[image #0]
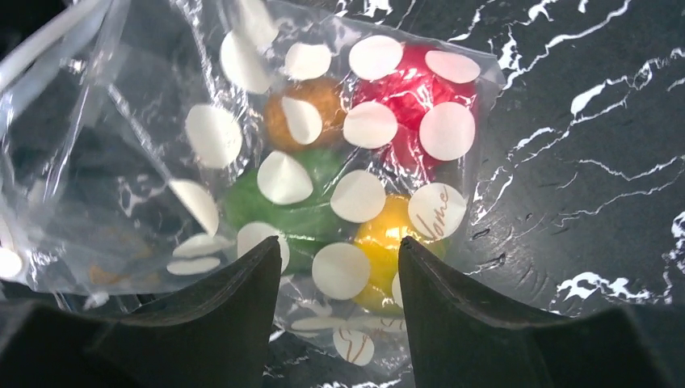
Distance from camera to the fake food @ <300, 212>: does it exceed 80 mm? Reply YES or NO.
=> YES
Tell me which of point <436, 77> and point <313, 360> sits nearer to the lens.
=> Point <436, 77>
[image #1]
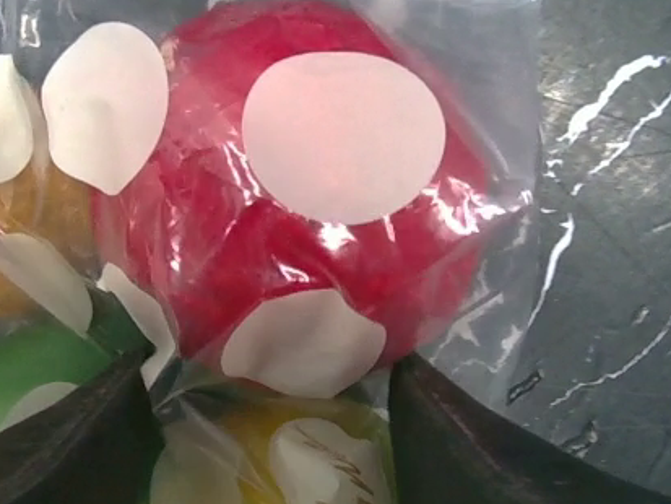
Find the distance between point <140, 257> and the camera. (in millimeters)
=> 115 mm
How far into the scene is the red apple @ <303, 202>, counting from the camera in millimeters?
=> 108 mm
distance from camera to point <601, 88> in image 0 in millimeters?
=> 233 mm
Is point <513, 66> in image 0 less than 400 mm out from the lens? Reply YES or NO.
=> YES
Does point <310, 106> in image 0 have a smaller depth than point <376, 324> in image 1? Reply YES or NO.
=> NO
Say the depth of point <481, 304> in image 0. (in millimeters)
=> 83 mm
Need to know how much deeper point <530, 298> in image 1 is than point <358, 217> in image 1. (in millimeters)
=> 74 mm
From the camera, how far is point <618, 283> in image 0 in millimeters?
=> 230 mm
